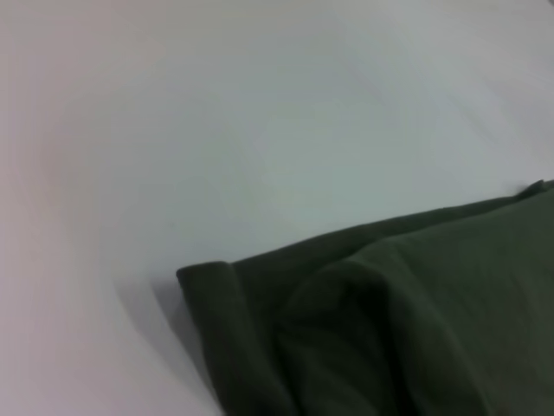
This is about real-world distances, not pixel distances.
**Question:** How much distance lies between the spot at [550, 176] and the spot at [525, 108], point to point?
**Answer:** Roughly 10.0 cm.

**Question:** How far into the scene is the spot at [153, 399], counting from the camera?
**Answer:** Around 19.3 cm.

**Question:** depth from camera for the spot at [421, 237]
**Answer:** Its depth is about 28.5 cm.

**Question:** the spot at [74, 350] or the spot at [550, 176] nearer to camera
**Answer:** The spot at [74, 350] sits closer.

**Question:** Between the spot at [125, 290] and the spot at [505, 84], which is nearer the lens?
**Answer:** The spot at [125, 290] is the nearer one.

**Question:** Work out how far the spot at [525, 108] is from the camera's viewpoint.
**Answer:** Looks like 52.4 cm.

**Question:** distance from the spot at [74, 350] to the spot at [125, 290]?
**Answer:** The distance is about 3.1 cm.

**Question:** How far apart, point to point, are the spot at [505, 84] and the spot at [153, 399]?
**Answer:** Around 48.7 cm.

